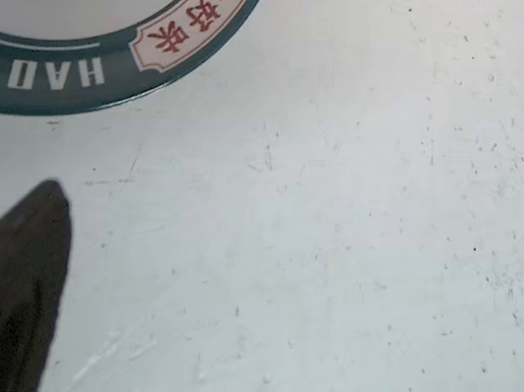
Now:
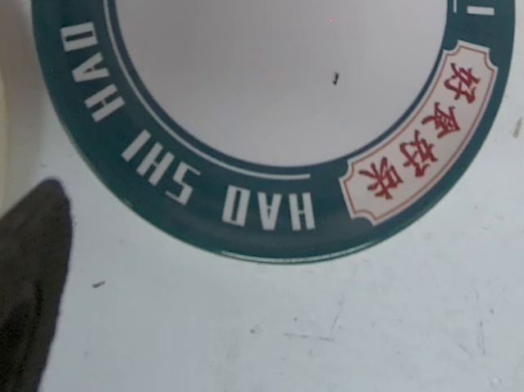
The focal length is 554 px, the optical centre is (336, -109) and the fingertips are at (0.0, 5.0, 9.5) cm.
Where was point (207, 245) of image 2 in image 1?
out of view
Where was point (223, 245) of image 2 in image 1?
[10, 107]
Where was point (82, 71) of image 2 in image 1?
out of view
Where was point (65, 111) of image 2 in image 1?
out of view
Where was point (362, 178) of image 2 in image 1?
[150, 40]
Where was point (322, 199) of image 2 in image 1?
[112, 60]
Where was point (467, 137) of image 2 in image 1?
out of view
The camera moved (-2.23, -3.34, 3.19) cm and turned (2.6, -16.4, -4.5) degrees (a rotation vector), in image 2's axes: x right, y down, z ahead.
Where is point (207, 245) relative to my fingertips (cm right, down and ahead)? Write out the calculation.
Same point in image 1: out of view, so can't triangulate
Depth by eye ~ 16.6 cm
Right of the camera ~ -3.9 cm
Down from the camera ~ 10.0 cm
Offset = (right, down, depth) - fingertips = (-3.9, 10.0, 16.6) - (0.0, 5.0, 9.5) = (-3.9, 5.0, 7.1) cm
Between the fingers? no
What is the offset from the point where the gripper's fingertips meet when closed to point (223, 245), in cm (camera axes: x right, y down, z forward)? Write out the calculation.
Same point in image 1: (10, 107)
Lens distortion: small
Without the rotation = (10, 107) rotated by (-2.6, 16.4, 4.5) degrees = (179, 91)
Parallax in y = 91 - 245 = -154 px
Pixels from centre = 91 - (-109) = 200 px
Depth = (focal length * move down - pixels from centre * move ahead) / parallax = (554 * (-3.34) - 200 * 3.19) / (-154) = (-1850.36 - 638) / (-154) = -2488.36 / (-154) = 16.2 cm
Right of the camera ~ -3.3 cm
Down from the camera ~ 9.7 cm
Offset = (right, down, depth) - fingertips = (-3.3, 9.7, 16.2) - (0.0, 5.0, 9.5) = (-3.3, 4.7, 6.7) cm
Between the fingers? no
